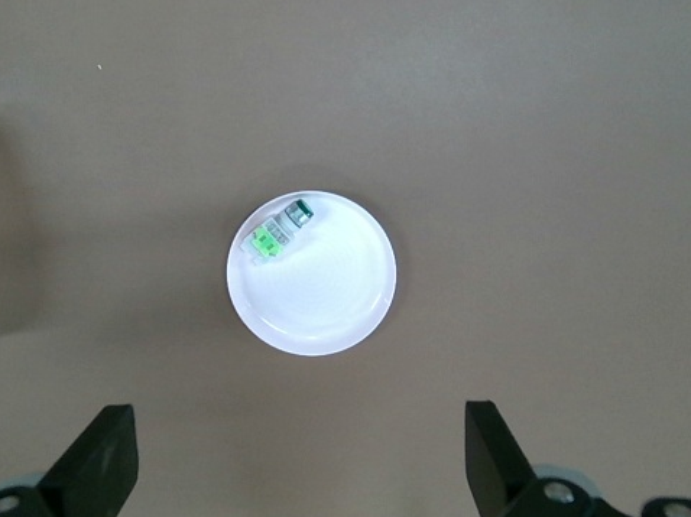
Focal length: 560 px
viewer distance to the pink plate: 0.627 m
width (the pink plate): 0.186 m
